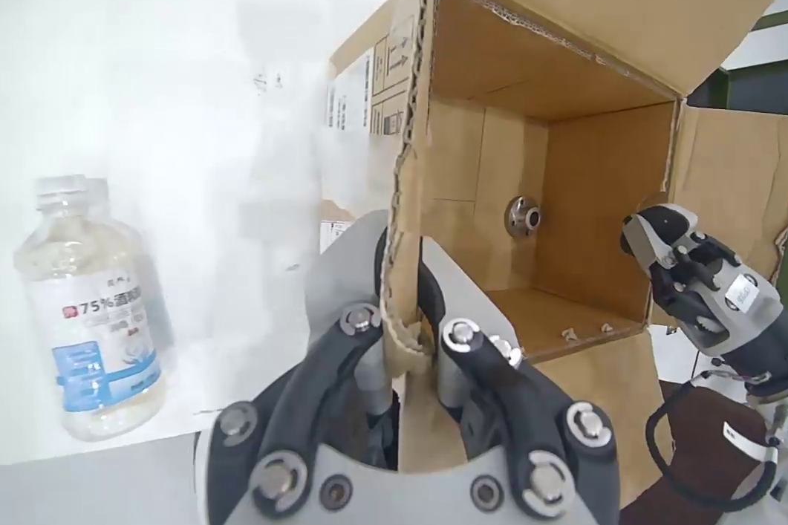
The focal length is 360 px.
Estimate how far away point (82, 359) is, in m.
0.216
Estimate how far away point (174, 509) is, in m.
0.865
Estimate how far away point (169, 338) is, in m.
0.297
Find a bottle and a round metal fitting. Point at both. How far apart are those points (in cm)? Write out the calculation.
Bottle: pixel (76, 264), depth ≈ 21.5 cm
Round metal fitting: pixel (521, 218), depth ≈ 41.3 cm
Gap across the image ≈ 34.4 cm
Depth gap = 41.3 − 21.5 = 19.8 cm
Distance = √(gap across the image² + depth gap²) = √(34.4² + 19.8²) = 39.7 cm
